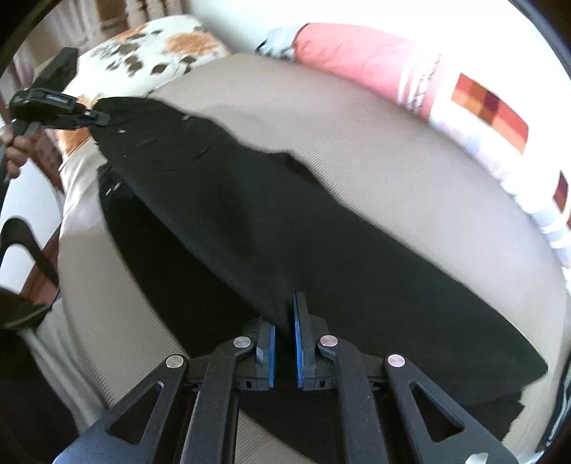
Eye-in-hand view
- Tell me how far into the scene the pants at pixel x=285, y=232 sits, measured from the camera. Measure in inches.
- Its depth is about 7.7 inches.
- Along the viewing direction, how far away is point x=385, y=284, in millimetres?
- I'd say 195 millimetres.
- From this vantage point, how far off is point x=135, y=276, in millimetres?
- 202 millimetres.
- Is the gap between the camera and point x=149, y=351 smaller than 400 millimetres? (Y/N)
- Y
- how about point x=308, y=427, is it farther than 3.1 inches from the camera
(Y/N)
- Y
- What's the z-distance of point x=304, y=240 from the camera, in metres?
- It's about 0.196 metres away.
